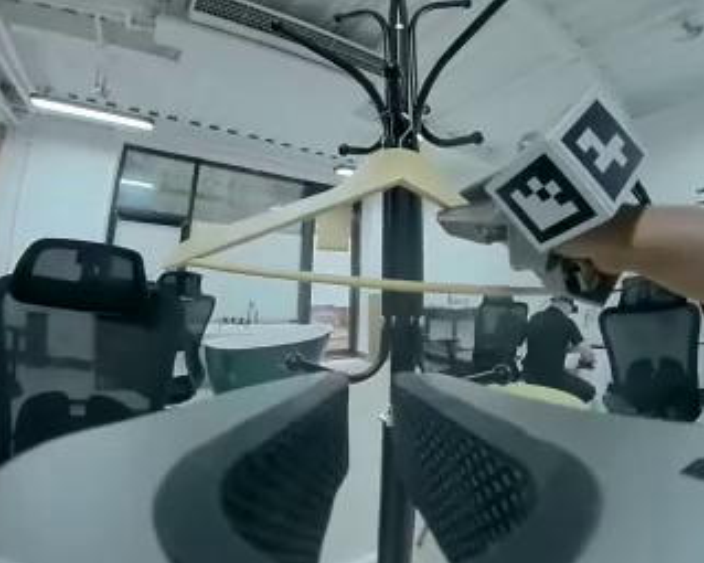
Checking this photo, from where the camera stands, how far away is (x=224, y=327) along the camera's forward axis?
6.271 m

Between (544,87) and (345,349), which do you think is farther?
(345,349)

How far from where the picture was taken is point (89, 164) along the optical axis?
5.215m

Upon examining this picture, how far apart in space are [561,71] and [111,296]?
5.003 m

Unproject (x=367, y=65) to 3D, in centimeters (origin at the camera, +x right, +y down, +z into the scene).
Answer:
(15.1, -230.3, 307.1)

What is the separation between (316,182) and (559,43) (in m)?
6.108

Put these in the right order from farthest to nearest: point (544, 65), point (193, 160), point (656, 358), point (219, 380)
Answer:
point (193, 160)
point (219, 380)
point (544, 65)
point (656, 358)

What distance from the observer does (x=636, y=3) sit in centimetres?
197.4

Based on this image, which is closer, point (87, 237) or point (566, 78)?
point (566, 78)

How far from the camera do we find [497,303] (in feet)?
14.216

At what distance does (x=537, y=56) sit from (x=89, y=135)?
25.392ft

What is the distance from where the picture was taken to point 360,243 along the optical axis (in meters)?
8.414

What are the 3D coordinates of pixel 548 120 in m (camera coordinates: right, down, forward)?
(3.414, -2.645, 4.723)

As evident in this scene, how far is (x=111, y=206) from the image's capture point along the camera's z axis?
5586 millimetres

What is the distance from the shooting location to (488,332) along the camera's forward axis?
4.324m

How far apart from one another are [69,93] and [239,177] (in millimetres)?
3797

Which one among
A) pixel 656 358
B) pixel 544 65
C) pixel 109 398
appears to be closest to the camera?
pixel 109 398

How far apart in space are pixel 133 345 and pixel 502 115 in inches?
225.74

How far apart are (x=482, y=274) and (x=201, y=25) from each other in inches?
255.47

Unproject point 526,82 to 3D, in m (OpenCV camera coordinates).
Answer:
(2.368, -2.578, 3.593)

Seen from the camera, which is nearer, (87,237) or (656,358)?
(656,358)

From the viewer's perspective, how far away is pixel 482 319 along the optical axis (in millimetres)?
4458

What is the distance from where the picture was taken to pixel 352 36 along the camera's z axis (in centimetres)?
311.5
